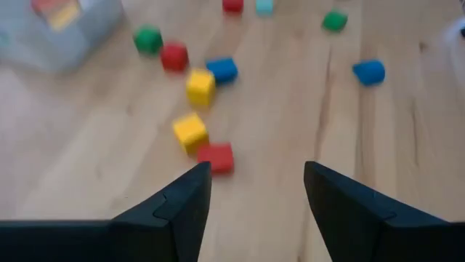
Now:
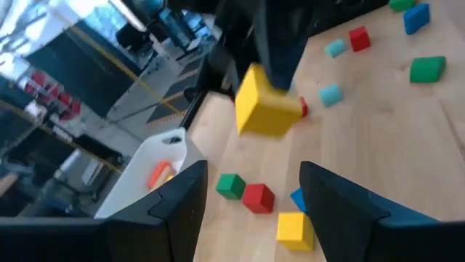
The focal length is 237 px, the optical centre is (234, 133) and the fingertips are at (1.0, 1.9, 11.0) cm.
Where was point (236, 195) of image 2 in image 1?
[151, 48]
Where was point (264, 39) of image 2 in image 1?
out of view
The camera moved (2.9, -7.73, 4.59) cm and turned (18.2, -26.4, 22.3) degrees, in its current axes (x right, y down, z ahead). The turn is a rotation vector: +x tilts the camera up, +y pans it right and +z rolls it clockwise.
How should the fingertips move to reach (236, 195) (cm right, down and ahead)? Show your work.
In image 1: (151, 48)
Lens distortion: small
Without the rotation = (151, 48) rotated by (-18.2, 26.4, -22.3) degrees = (254, 142)
Parallax in y = 142 − 195 = -53 px
Pixels from centre = 142 − 133 = 9 px
Depth = (focal length × move down − pixels from centre × move ahead) ÷ parallax = (237 × (-7.73) − 9 × 4.59) ÷ (-53) = (-1832.01 − 41.31) ÷ (-53) = -1873.32 ÷ (-53) = 35.3 cm
Right of the camera = (x − centre x) × depth ÷ focal length = (236 − 234) × 35.3 ÷ 237 = 0.3 cm
Down from the camera = (y − centre y) × depth ÷ focal length = (195 − 133) × 35.3 ÷ 237 = 9.2 cm
From the fingertips = (right, down, depth) − fingertips = (0.3, 9.2, 35.3) − (1.0, 1.9, 11.0) = (-0.7, 7.3, 24.3) cm
Between the fingers? no
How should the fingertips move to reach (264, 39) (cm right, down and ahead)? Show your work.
In image 1: out of view, so can't triangulate
Depth by eye ≈ 14.4 cm
Right of the camera = (x − centre x) × depth ÷ focal length = (264 − 234) × 14.4 ÷ 237 = 1.8 cm
Down from the camera = (y − centre y) × depth ÷ focal length = (39 − 133) × 14.4 ÷ 237 = -5.7 cm
From the fingertips = (right, down, depth) − fingertips = (1.8, -5.7, 14.4) − (1.0, 1.9, 11.0) = (0.8, -7.6, 3.4) cm
Between the fingers? no
